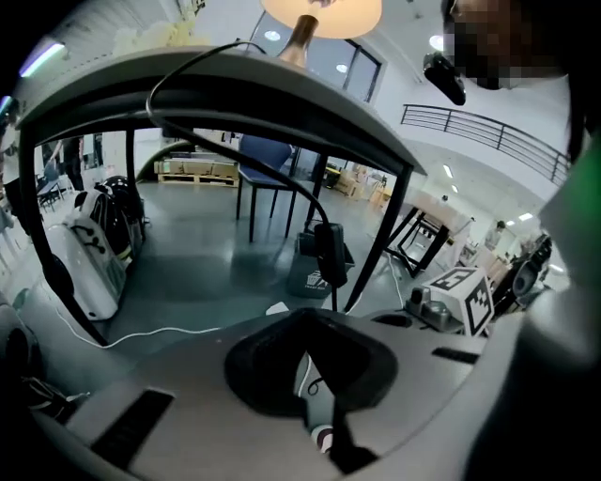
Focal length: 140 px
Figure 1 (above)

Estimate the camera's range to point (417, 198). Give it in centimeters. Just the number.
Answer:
103.2
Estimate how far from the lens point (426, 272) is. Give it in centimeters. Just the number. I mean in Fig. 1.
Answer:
136.3
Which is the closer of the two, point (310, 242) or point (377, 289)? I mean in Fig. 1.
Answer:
point (310, 242)
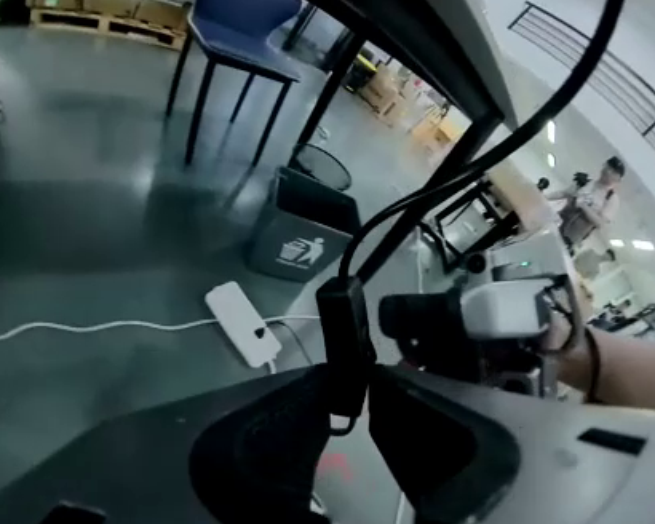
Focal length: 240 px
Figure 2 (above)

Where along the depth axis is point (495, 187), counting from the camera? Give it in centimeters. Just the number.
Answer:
108.8
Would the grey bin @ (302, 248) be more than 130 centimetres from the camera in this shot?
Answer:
no
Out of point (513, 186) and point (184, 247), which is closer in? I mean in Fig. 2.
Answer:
point (184, 247)
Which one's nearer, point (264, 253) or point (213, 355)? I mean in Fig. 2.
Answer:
point (213, 355)
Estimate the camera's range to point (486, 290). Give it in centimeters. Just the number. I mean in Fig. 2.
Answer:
9.5
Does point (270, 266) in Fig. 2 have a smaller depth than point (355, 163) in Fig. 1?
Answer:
yes
